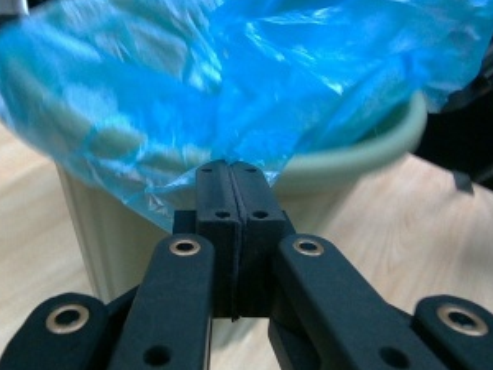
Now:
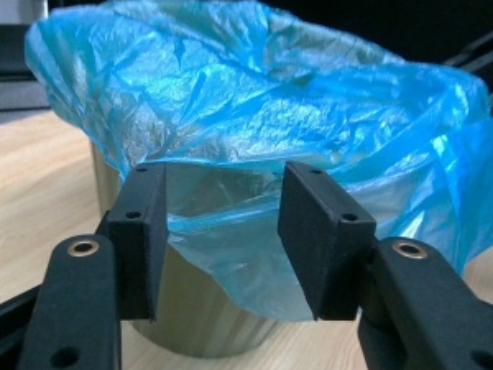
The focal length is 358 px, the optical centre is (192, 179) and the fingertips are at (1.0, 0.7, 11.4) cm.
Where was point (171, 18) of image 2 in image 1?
[126, 14]
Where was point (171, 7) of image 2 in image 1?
[125, 1]
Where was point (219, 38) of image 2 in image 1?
[179, 33]
